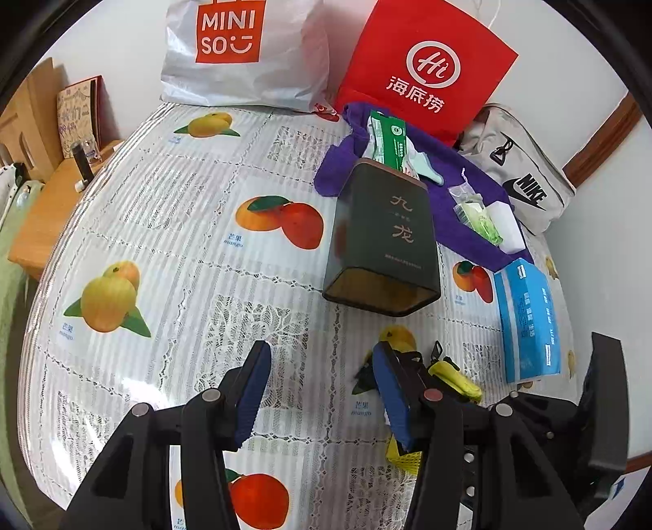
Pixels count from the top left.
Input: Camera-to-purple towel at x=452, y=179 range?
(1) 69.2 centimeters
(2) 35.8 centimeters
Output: 2
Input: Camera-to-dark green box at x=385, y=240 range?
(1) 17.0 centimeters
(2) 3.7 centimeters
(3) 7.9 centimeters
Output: 1
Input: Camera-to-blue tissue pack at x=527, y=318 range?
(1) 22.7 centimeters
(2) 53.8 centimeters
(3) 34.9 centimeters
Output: 1
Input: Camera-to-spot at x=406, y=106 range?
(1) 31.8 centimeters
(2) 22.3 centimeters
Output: 1
